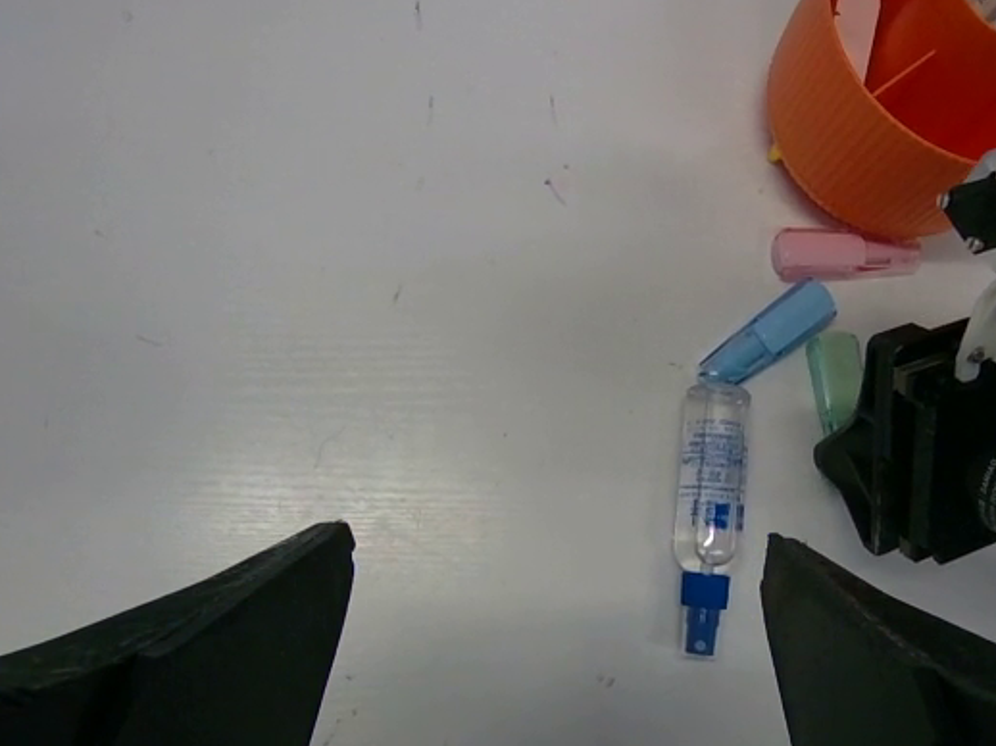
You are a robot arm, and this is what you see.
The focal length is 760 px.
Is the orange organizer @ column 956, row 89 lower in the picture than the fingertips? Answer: No.
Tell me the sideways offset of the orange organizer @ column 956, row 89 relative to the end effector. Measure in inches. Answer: Probably 6.9 in right.
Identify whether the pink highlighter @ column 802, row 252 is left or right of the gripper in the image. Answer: Easy: right.
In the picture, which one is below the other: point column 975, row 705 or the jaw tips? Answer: Point column 975, row 705 appears below the jaw tips in the picture.
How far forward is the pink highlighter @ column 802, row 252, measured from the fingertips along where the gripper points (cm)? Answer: Around 25.7 cm to go.
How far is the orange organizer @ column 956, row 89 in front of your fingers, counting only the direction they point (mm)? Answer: Looks like 269 mm.
